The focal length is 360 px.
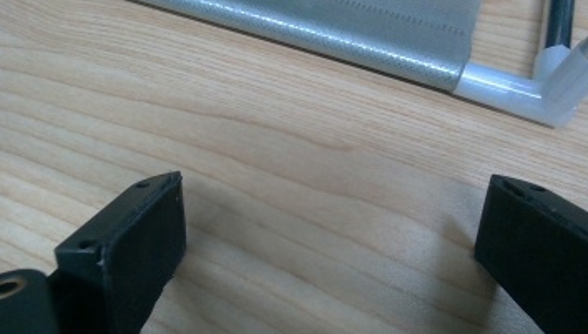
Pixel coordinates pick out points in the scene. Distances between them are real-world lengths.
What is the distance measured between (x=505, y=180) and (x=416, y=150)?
0.039 m

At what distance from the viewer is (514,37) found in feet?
0.473

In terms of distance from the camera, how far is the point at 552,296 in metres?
0.067

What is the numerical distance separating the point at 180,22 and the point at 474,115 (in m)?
0.119

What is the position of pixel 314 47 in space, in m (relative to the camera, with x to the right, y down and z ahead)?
(0.008, -0.045, 0.136)

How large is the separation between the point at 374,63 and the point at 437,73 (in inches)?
0.87

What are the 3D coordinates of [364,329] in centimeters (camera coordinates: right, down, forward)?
(1.9, 4.3, 9.3)

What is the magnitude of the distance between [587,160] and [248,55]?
0.123m

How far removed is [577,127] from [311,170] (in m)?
0.094

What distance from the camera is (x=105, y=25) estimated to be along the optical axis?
0.485 ft

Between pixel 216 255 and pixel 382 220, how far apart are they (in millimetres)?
50

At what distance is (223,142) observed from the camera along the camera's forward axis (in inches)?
4.76

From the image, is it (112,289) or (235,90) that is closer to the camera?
(112,289)

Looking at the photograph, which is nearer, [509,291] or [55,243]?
[509,291]

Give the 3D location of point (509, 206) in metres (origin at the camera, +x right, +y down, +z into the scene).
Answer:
(0.047, 0.009, 0.079)

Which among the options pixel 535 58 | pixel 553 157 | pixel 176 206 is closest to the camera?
pixel 176 206

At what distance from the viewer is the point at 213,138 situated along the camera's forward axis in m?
0.122

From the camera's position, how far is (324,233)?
0.106 metres

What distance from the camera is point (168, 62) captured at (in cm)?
13.8

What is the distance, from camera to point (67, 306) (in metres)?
0.059

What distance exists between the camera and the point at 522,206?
75mm

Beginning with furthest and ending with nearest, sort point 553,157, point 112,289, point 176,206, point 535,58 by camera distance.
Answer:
1. point 535,58
2. point 553,157
3. point 176,206
4. point 112,289

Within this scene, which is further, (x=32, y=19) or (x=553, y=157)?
(x=32, y=19)
